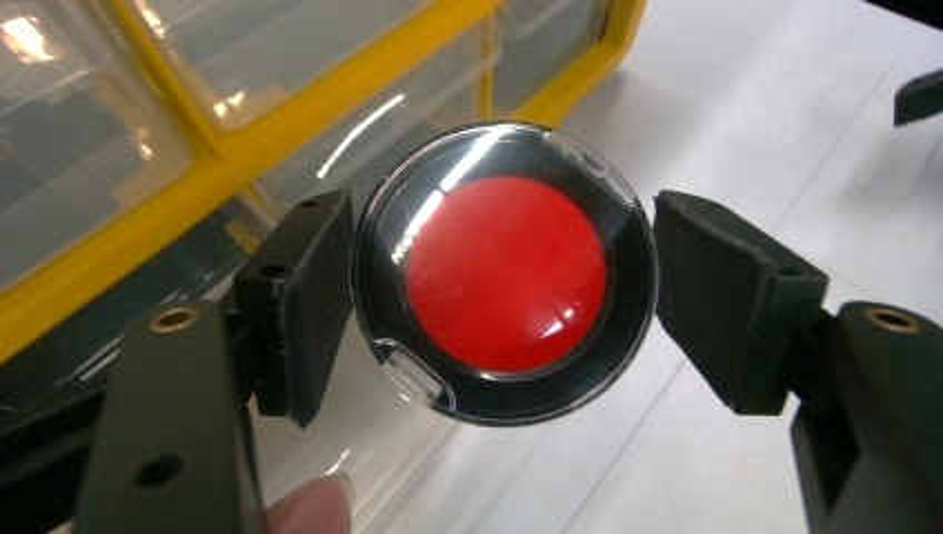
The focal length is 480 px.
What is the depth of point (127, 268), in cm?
13.8
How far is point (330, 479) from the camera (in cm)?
20.7
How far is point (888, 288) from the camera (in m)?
0.259
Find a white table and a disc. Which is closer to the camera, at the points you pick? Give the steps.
White table: at (779, 134), depth ≈ 31.2 cm
Disc: at (505, 272), depth ≈ 9.0 cm
Compare the depths: 9.0 < 31.2
Closer to the camera: disc
